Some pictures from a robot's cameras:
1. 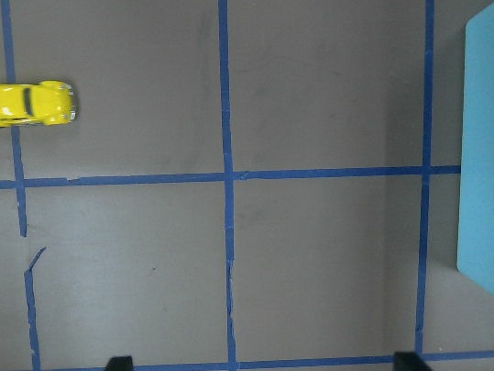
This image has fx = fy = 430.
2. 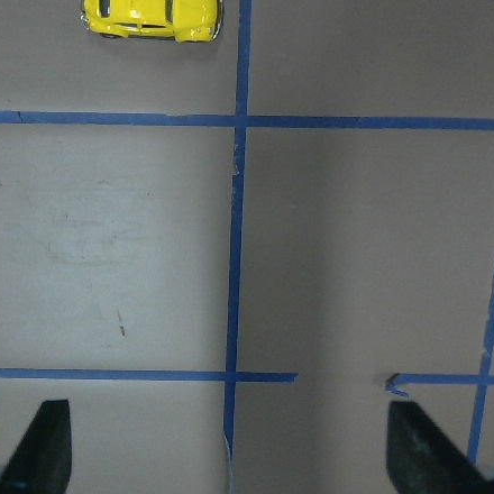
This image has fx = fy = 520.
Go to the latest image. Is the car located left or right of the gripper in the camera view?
left
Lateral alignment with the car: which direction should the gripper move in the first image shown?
left
